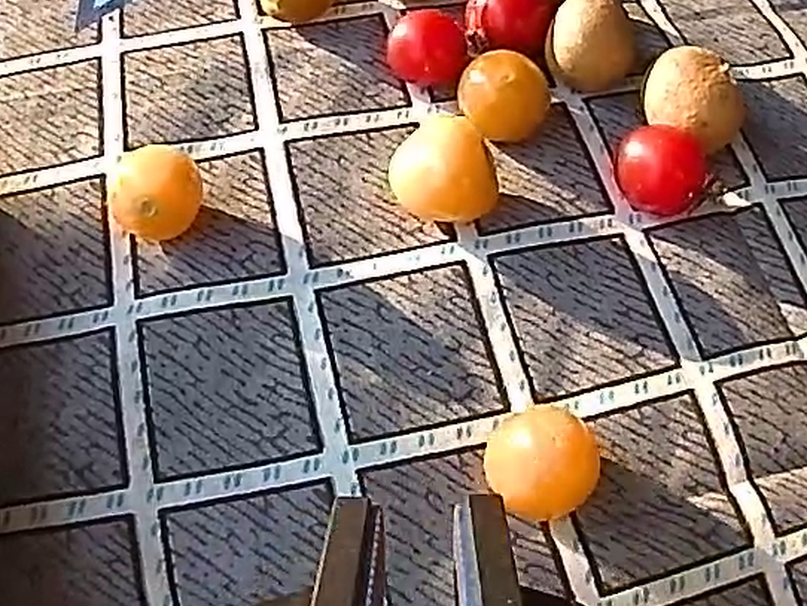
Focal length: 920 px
**Question:** How far is the red tomato @ (661,166) from me, looking through this camera? No need to be exact. Don't use digits.
**Answer:** twenty-one centimetres

**Question:** How much jaw opening does the orange tomato @ (157,186) require? No need to be exact. Don't use digits.
**Answer:** two centimetres

**Question:** How far do you reckon the orange tomato @ (157,186) is from the red tomato @ (661,166)? No need to be exact. Don't use digits.
**Answer:** eleven centimetres

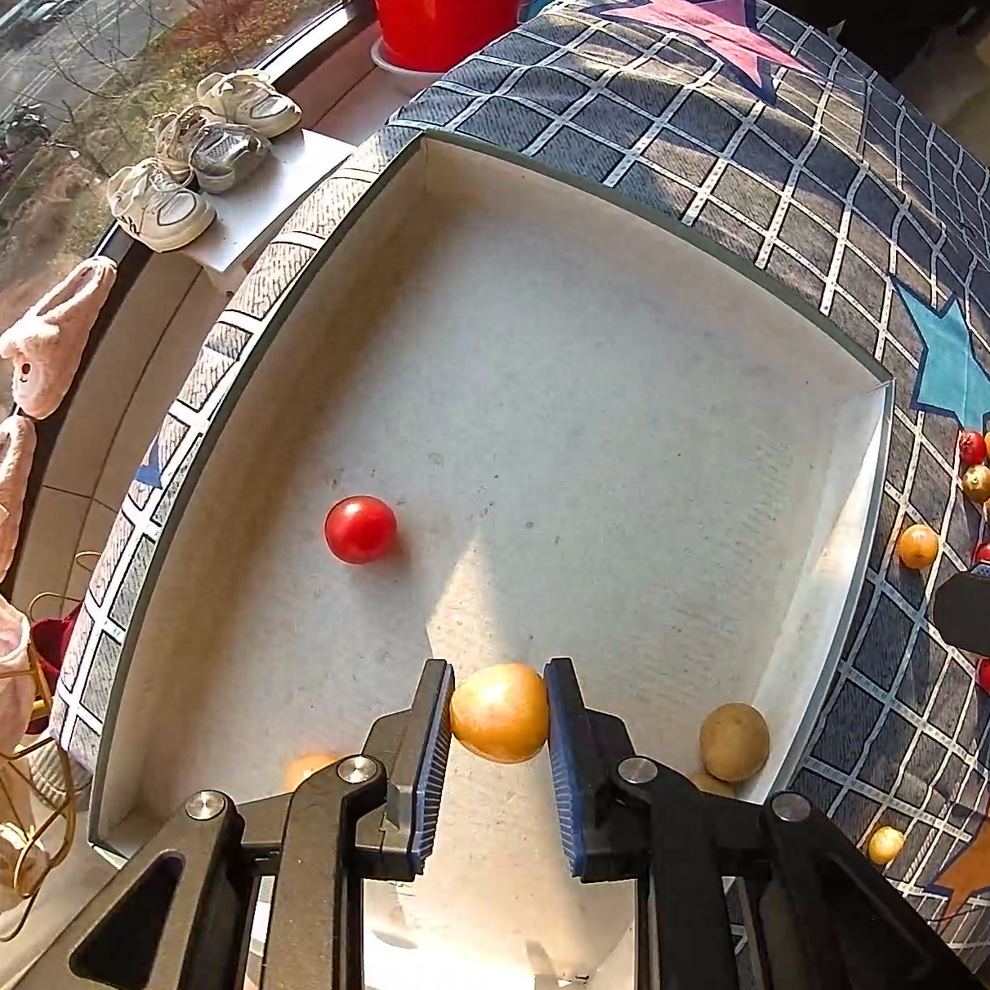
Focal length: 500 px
**Question:** How far is the white tray @ (627,460) from me, looking through this camera? No need to be exact. Don't use digits.
**Answer:** seventeen centimetres

**Question:** How much jaw opening does the red cherry tomato @ (360,529) require? No need to be exact. Don't use digits.
**Answer:** two centimetres

**Question:** How far do you reckon the white tray @ (627,460) is from the red cherry tomato @ (360,529)? No need to be exact. Don't use digits.
**Answer:** nine centimetres

